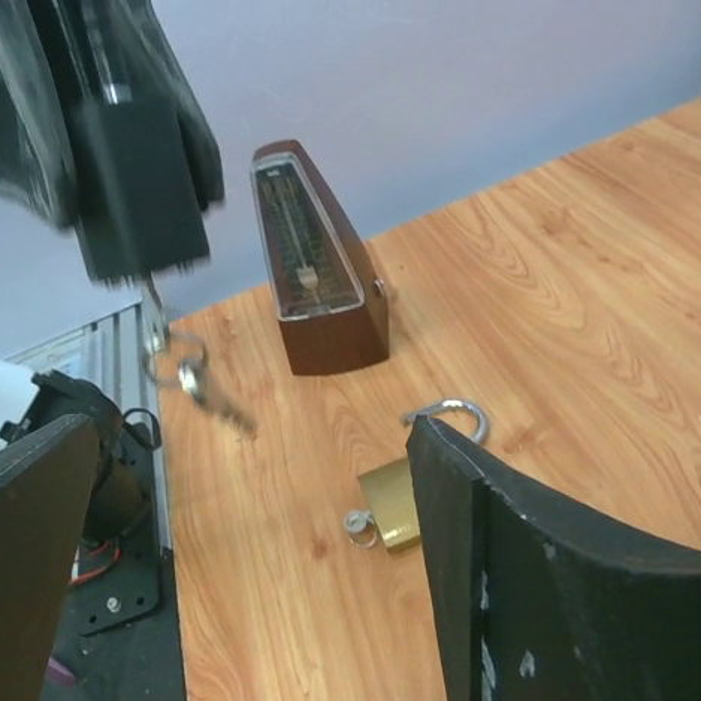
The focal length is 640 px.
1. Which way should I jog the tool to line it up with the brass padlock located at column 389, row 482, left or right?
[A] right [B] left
A
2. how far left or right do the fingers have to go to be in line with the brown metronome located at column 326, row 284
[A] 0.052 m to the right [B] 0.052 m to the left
A
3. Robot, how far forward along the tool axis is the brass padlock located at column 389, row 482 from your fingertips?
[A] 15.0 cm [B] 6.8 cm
A
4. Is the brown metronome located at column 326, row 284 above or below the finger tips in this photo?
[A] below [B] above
B
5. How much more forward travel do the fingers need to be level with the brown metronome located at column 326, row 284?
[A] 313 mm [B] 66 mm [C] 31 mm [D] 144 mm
A
